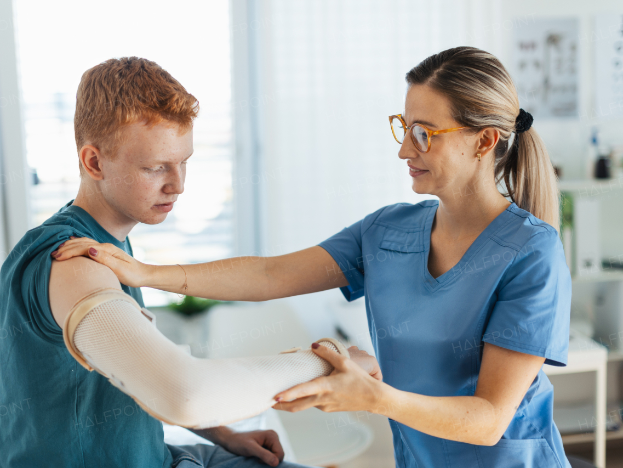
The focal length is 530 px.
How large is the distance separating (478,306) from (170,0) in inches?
89.7

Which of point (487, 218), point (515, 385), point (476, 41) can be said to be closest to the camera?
point (515, 385)

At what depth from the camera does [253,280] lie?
1248 millimetres

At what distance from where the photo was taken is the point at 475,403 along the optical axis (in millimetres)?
935

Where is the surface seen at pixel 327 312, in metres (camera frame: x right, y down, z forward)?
(0.08, 0.40, 2.70)

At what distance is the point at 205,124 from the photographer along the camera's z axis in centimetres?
270

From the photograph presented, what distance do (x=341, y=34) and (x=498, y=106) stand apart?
1.58 m

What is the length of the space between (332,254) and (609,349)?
6.29 feet

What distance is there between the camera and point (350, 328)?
2171 mm

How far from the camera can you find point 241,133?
270cm

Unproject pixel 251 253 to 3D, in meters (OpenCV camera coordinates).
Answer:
(-0.32, 0.10, 2.84)

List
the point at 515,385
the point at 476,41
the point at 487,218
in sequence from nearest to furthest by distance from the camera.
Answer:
the point at 515,385
the point at 487,218
the point at 476,41

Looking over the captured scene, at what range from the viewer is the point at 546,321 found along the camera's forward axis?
98 centimetres

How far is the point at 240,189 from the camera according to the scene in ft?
9.13

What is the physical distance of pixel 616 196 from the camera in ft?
8.80

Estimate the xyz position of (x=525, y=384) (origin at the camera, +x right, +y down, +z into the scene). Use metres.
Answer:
(0.40, 0.28, 0.98)

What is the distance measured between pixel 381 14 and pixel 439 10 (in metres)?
0.28

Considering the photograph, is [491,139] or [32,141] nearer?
[491,139]

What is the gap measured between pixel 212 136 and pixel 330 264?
161cm

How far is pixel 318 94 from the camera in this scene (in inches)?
99.2

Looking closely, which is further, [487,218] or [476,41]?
[476,41]

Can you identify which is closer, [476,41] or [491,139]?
[491,139]

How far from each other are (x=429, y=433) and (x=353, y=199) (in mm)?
1758
